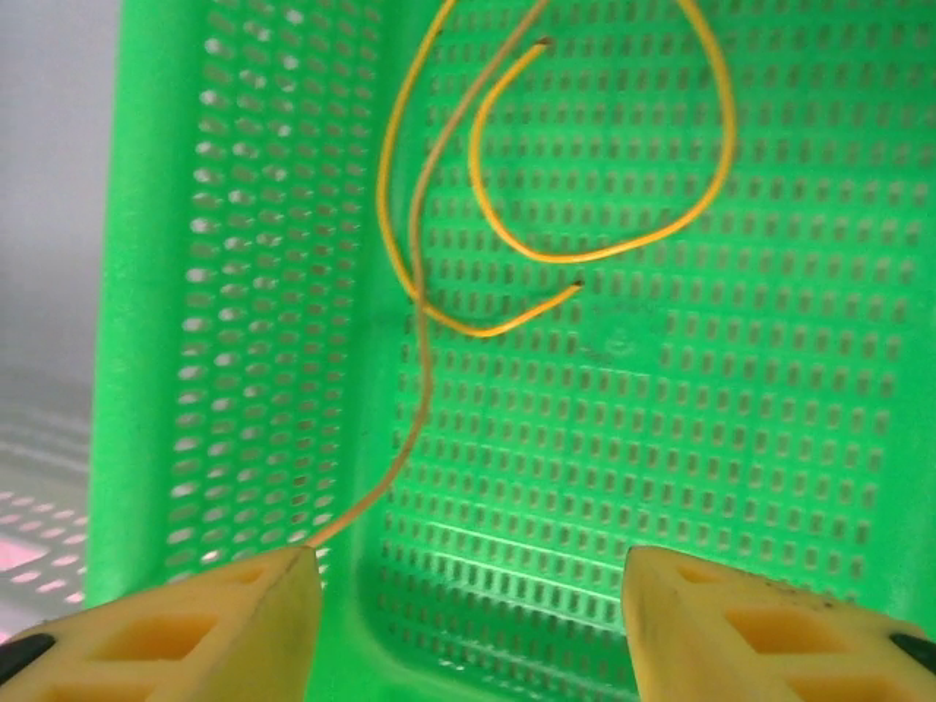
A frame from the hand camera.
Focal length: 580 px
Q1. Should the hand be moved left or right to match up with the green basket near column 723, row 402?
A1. right

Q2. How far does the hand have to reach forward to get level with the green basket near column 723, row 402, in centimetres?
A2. 9.7

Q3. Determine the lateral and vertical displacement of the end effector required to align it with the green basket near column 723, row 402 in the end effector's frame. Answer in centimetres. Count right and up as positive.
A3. 8.5, -2.5

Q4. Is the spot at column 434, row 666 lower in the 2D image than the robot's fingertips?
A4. yes

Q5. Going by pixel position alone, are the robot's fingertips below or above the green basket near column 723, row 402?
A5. below

